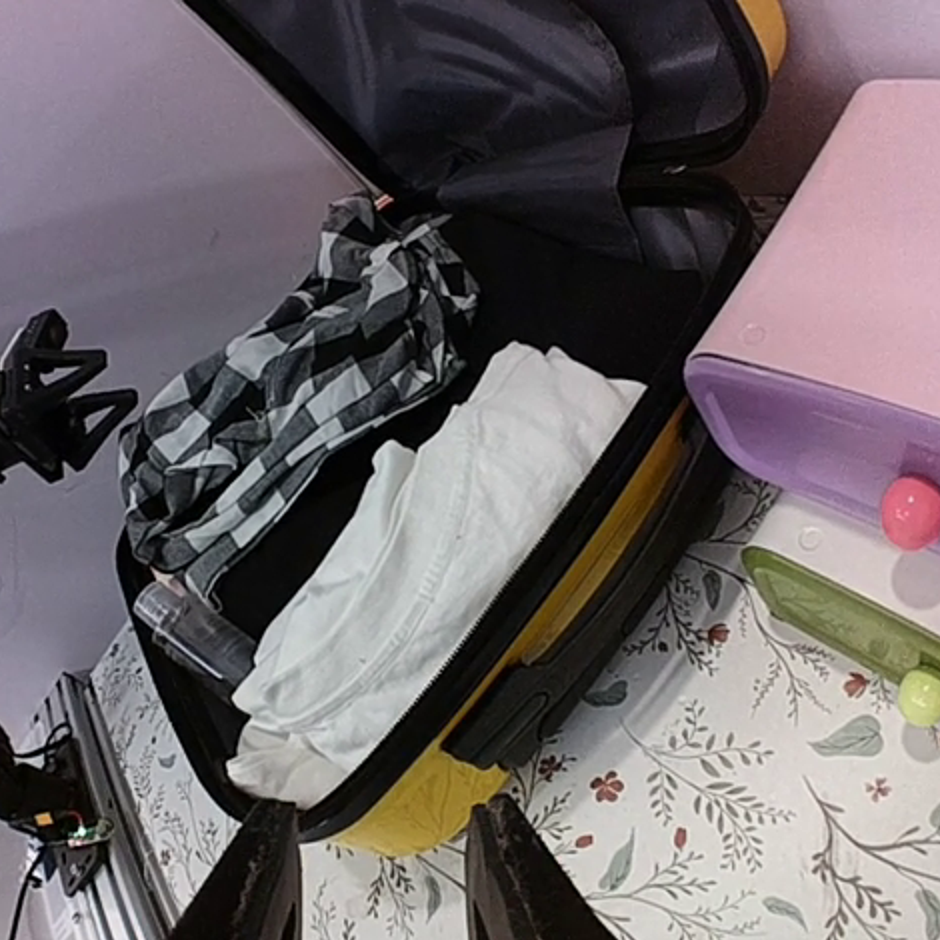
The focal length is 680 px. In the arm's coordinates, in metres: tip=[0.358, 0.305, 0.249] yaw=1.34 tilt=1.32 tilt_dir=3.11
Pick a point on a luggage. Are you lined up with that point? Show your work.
Luggage: at (433, 811)
Spot straight below the gripper: (733, 913)
Offset right in the picture: about -0.112 m
Offset up in the picture: about 0.072 m
Picture right, in the arm's axes = (cos(yaw), sin(yaw)) = (cos(1.34), sin(1.34)) = (0.229, 0.973)
Picture up, in the arm's axes = (-sin(yaw), cos(yaw)) = (-0.973, 0.229)
Move = offset right * picture right + offset up * picture up = -0.112 * (0.229, 0.973) + 0.072 * (-0.973, 0.229) = (-0.096, -0.092) m
Goal = tip + move = (0.358, 0.305) + (-0.096, -0.092) = (0.262, 0.213) m
Distance to move = sqrt((-0.096)^2 + (-0.092)^2) = 0.133 m
Lined up (within 0.02 m)? 0.133 >= 0.02, so no
